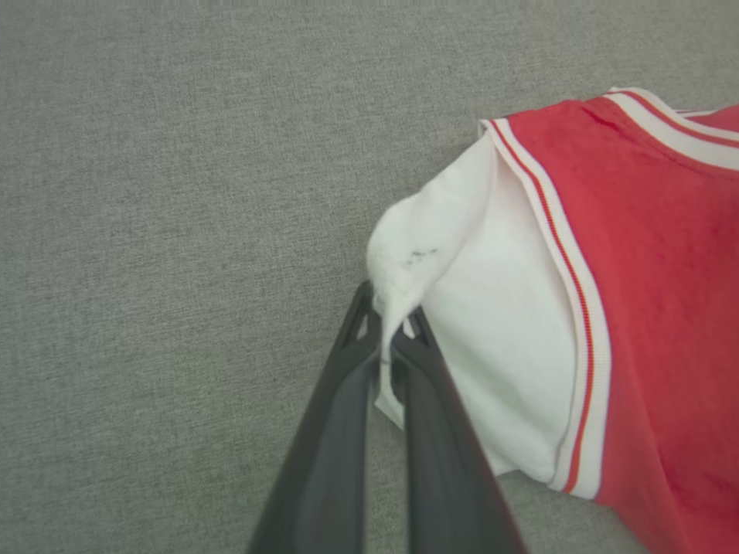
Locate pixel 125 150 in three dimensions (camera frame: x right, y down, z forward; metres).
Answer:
(-0.115, -0.060, 0.173)

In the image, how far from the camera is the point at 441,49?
0.650ft

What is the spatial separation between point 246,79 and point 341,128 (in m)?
0.056

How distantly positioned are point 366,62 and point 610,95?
124 mm

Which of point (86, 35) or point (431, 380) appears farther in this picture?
point (86, 35)

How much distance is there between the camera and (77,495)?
0.469ft

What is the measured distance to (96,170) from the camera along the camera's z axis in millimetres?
170

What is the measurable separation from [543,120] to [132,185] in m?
0.192

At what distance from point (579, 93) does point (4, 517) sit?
32.4 cm

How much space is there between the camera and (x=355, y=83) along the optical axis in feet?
0.619

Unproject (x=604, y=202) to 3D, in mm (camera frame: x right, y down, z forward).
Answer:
(101, -32, 160)

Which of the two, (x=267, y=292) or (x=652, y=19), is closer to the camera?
(x=267, y=292)

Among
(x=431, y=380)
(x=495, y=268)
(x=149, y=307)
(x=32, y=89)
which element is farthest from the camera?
(x=32, y=89)

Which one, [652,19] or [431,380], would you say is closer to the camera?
[431,380]

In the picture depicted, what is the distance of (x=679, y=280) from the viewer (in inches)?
5.99

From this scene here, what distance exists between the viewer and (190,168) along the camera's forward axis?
172mm

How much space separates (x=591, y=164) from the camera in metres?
0.166

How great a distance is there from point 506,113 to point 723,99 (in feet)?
0.447

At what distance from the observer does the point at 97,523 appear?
0.142m

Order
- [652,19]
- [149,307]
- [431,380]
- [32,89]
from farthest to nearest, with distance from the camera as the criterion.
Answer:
1. [652,19]
2. [32,89]
3. [149,307]
4. [431,380]

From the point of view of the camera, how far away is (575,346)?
0.137 metres

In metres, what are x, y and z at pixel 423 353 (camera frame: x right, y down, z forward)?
(0.011, 0.015, 0.075)

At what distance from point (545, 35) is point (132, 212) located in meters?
0.237
